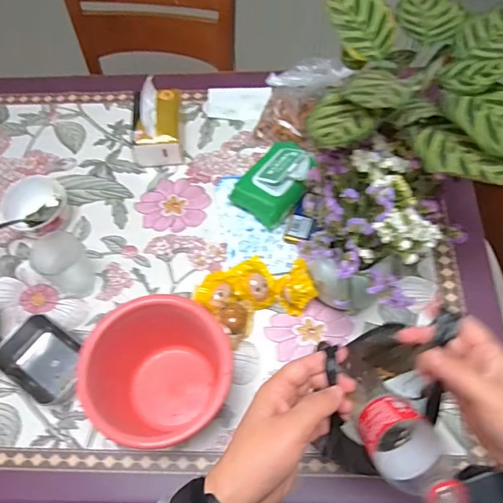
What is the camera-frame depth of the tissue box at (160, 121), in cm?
83.5
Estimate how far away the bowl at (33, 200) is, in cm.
79.6
